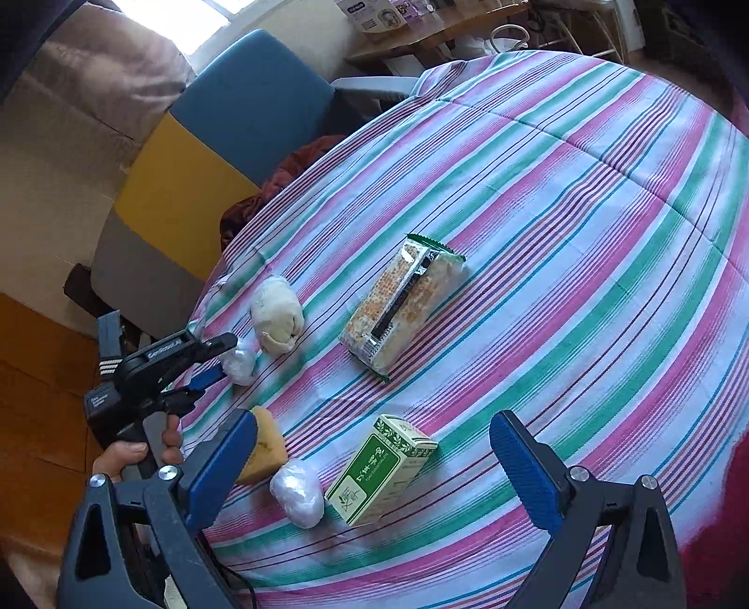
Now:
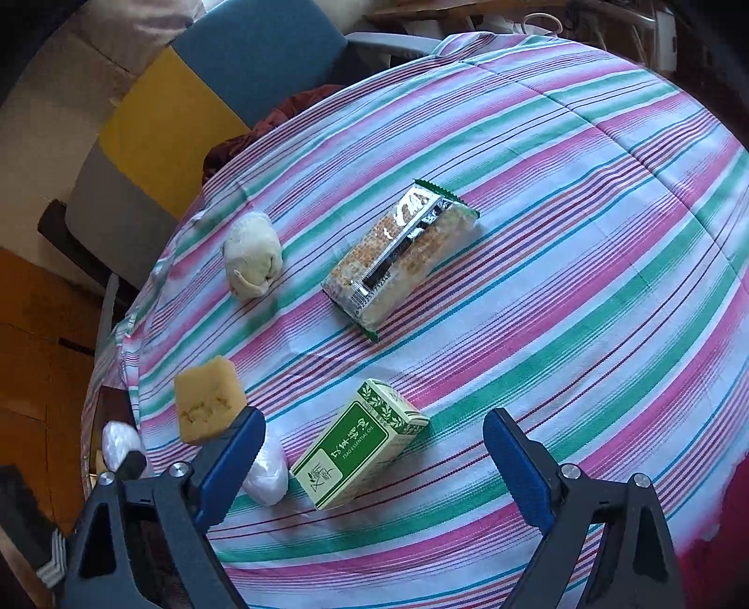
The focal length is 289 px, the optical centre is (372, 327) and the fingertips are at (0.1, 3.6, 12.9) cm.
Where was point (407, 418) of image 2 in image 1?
[414, 443]
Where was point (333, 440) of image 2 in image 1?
[357, 467]
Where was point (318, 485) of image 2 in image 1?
[348, 506]
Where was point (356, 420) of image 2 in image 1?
[374, 449]
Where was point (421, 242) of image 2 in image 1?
[416, 293]
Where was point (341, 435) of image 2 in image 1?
[363, 463]
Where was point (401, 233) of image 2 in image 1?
[398, 286]
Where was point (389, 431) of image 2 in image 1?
[400, 455]
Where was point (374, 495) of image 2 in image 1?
[397, 512]
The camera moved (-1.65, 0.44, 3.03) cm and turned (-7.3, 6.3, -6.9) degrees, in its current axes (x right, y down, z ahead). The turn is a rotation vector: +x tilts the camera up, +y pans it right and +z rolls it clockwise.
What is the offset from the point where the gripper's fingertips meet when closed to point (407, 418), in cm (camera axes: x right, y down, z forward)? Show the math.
Match in image 1: (414, 443)
Lens distortion: small
With the camera's turn undone = (414, 443) rotated by (7.3, -6.3, 6.9) degrees = (370, 404)
Parallax in x = 370 - 407 = -37 px
Pixels from centre = 370 - 372 = -2 px
Depth = (focal length · move right - pixels from centre · move ahead) / parallax = (289 · (-1.65) - (-2) · 3.03) / (-37) = (-476.85 - (-6.06)) / (-37) = -470.79 / (-37) = 12.7 cm
Right of the camera ≈ 1.6 cm
Down from the camera ≈ 4.2 cm
From the fingertips = (right, down, depth) - fingertips = (1.6, 4.2, 12.7) - (0.1, 3.6, 12.9) = (1.5, 0.6, -0.2) cm
Would closing now pinch that exact spot? yes
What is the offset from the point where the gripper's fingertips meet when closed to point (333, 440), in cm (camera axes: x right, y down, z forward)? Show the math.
Match in image 1: (357, 467)
Lens distortion: small
With the camera's turn undone = (357, 467) rotated by (7.3, -6.3, 6.9) degrees = (312, 421)
Parallax in x = 312 - 333 = -21 px
Pixels from centre = 312 - 372 = -60 px
Depth = (focal length · move right - pixels from centre · move ahead) / parallax = (289 · (-1.65) - (-60) · 3.03) / (-21) = (-476.85 - (-181.8)) / (-21) = -295.05 / (-21) = 14.1 cm
Right of the camera ≈ -2.0 cm
Down from the camera ≈ 5.8 cm
From the fingertips = (right, down, depth) - fingertips = (-2.0, 5.8, 14.1) - (0.1, 3.6, 12.9) = (-2.1, 2.2, 1.2) cm
Would closing now pinch that exact spot? no
